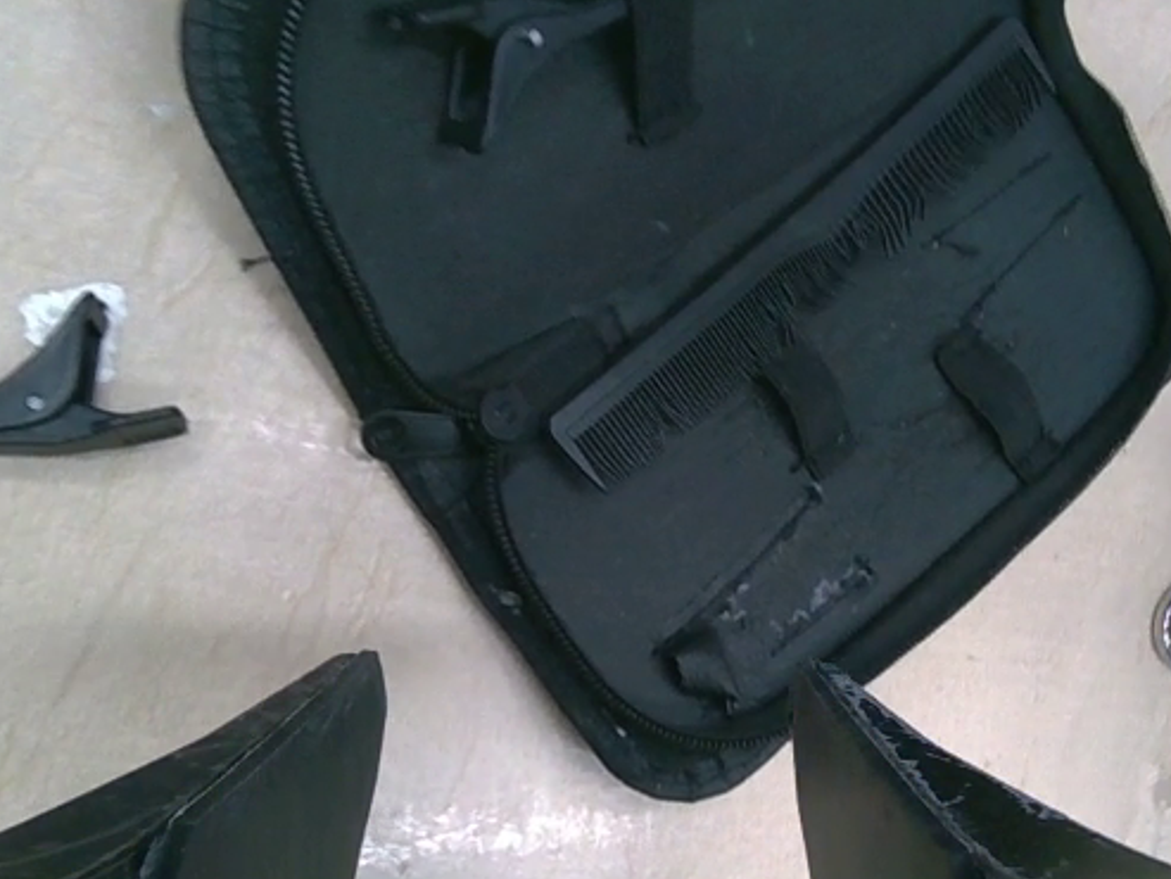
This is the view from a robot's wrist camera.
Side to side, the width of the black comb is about 2.2 cm.
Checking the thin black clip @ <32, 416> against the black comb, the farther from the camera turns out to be the black comb.
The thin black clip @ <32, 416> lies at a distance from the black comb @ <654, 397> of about 11.5 cm.
